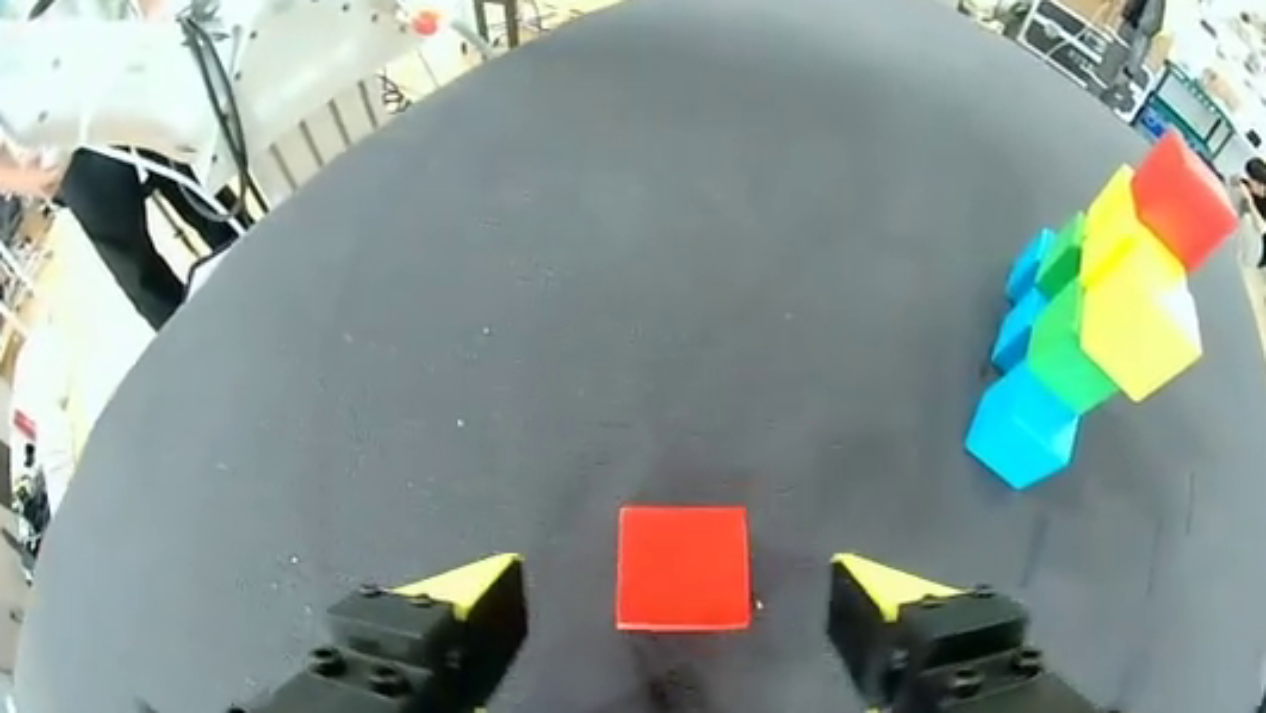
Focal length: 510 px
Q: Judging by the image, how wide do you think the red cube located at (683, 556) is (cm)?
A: roughly 3.0 cm
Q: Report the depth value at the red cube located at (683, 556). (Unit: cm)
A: roughly 11.3 cm
